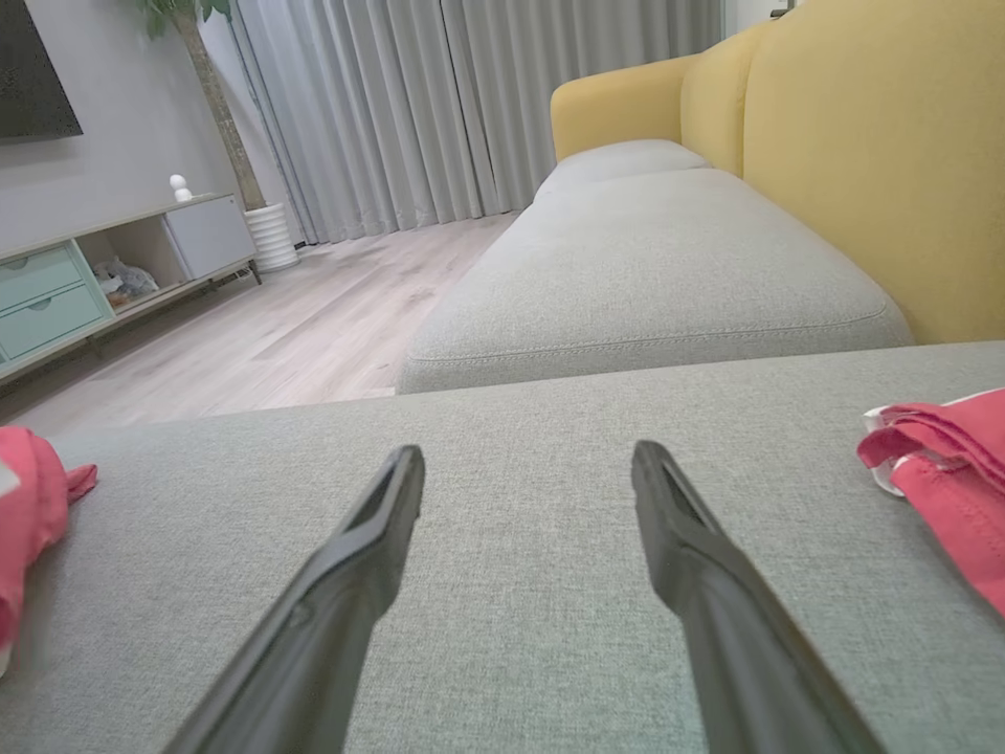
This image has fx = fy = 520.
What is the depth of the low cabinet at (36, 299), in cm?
170.5
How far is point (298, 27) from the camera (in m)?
3.042
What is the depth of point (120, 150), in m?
2.392
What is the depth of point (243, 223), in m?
2.680
